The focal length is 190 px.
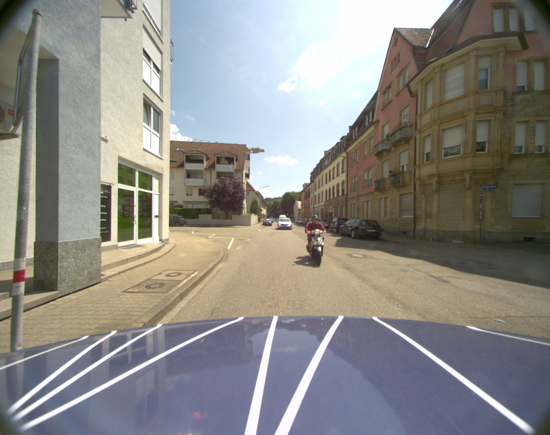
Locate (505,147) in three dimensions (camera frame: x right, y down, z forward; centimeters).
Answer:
(1243, -391, 1046)

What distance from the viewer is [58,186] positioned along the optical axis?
10.5ft

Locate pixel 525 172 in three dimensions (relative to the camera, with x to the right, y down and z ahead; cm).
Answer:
(1344, -251, 1040)

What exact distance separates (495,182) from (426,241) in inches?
175

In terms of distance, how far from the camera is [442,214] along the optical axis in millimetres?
11702

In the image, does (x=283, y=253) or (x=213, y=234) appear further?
(x=213, y=234)

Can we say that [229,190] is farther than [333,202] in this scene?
No

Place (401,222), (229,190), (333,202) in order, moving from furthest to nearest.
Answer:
(333,202) > (229,190) > (401,222)

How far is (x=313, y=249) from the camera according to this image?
21.6ft

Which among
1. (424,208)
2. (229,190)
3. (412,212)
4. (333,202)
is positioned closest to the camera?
(424,208)

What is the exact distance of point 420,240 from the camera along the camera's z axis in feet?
42.5

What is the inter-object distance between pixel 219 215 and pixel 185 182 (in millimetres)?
8502

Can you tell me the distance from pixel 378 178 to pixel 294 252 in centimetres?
1474

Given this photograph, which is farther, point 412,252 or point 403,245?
point 403,245

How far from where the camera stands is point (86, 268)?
3.71 m

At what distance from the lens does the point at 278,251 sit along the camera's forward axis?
29.4 feet

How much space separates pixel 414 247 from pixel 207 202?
29.8 metres

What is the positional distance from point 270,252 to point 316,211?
4169 centimetres

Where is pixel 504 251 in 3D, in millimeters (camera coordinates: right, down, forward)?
(10530, 1458, 8895)

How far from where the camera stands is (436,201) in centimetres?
1187

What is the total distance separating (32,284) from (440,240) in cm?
1664

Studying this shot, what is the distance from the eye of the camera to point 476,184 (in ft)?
35.1

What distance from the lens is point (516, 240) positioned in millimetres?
10508
